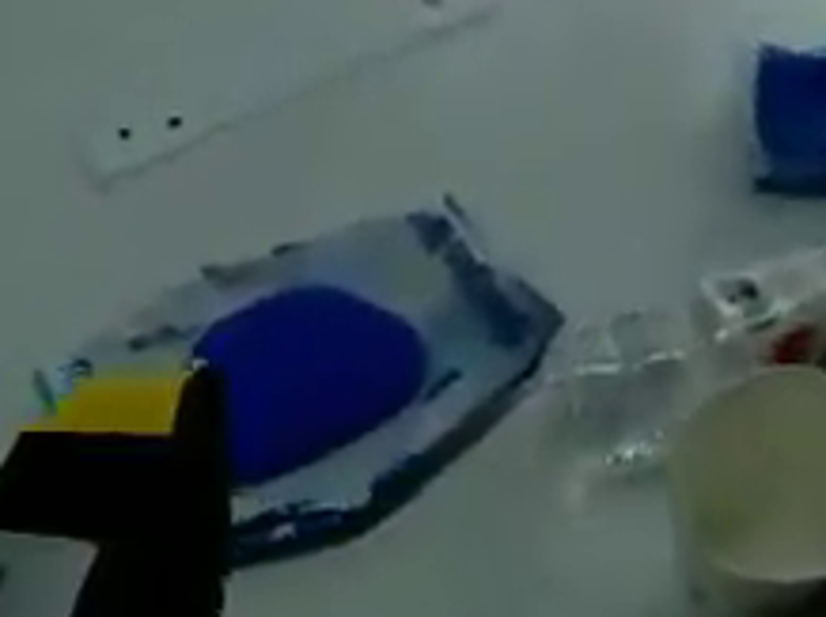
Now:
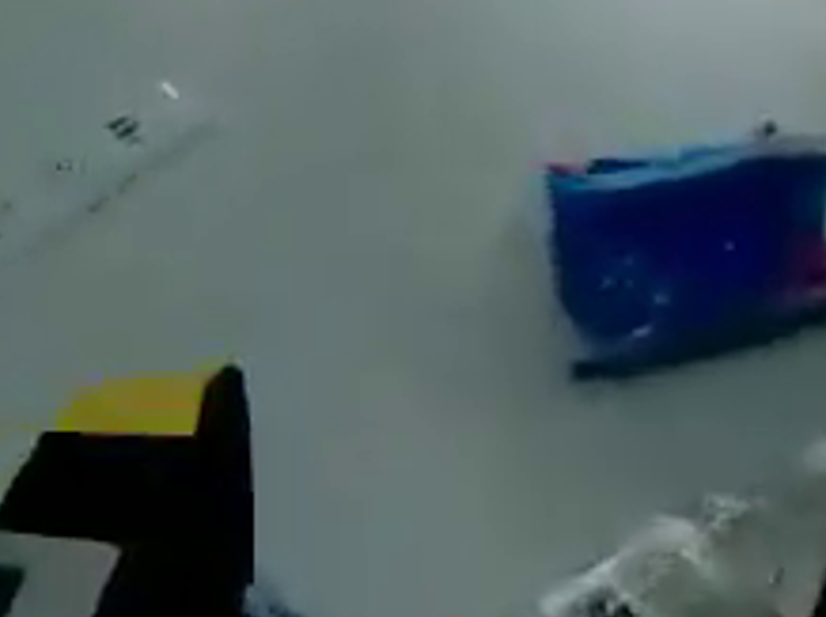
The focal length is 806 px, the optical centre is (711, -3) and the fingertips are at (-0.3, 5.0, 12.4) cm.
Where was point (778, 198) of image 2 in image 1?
out of view
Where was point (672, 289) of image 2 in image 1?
out of view
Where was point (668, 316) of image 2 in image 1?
out of view
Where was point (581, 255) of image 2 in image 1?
[774, 97]
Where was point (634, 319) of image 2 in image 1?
[807, 148]
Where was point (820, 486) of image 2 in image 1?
out of view
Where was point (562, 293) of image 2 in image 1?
[756, 124]
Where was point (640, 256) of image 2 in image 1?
[818, 104]
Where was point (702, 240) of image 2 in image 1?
out of view
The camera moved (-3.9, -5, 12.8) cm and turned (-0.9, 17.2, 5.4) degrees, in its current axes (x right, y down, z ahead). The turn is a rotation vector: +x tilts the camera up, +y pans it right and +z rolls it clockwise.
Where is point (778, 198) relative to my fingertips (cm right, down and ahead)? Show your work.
Match in image 1: out of view, so can't triangulate
Depth ≈ 33.6 cm
Right of the camera ≈ 2.9 cm
Down from the camera ≈ 8.6 cm
From the fingertips = (right, down, depth) - fingertips = (2.9, 8.6, 33.6) - (-0.3, 5.0, 12.4) = (3.2, 3.6, 21.2) cm
Between the fingers? no
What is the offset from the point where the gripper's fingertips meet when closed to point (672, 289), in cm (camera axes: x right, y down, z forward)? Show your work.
Match in image 1: out of view, so can't triangulate
Depth ≈ 31.2 cm
Right of the camera ≈ -1.6 cm
Down from the camera ≈ 11.9 cm
From the fingertips = (right, down, depth) - fingertips = (-1.6, 11.9, 31.2) - (-0.3, 5.0, 12.4) = (-1.3, 6.9, 18.8) cm
Between the fingers? no
